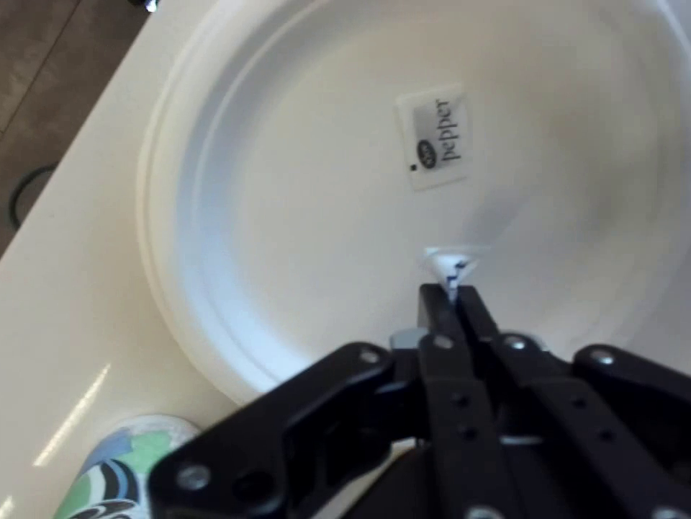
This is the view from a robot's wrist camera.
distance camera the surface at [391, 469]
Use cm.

around 9.0 centimeters

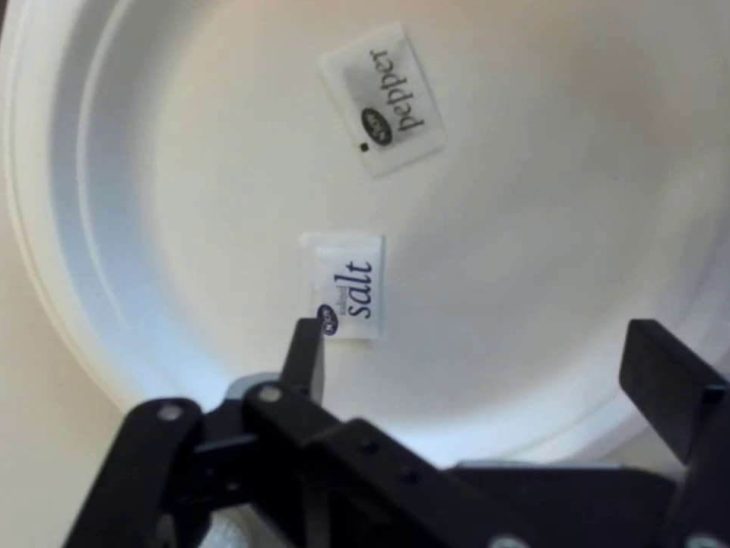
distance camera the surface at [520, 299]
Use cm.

around 19.3 centimeters

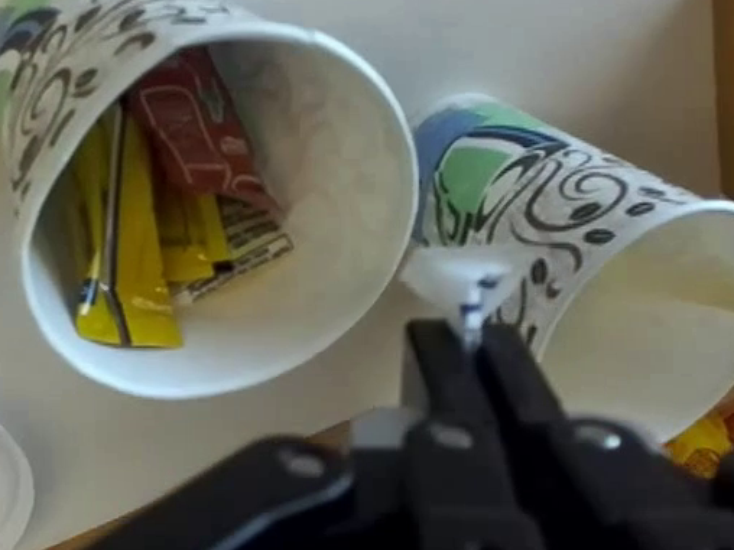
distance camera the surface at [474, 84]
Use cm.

around 37.3 centimeters

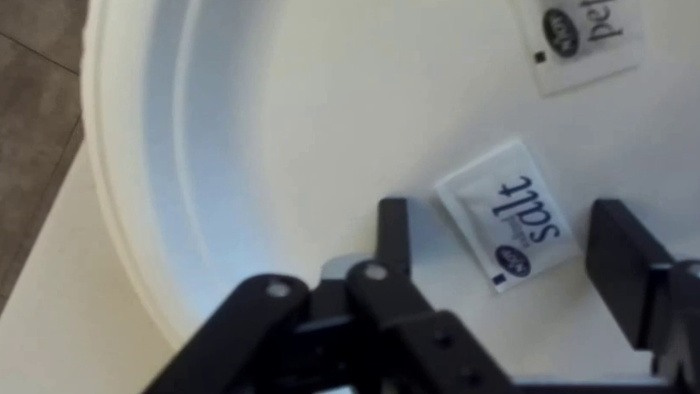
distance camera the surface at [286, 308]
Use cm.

around 11.2 centimeters

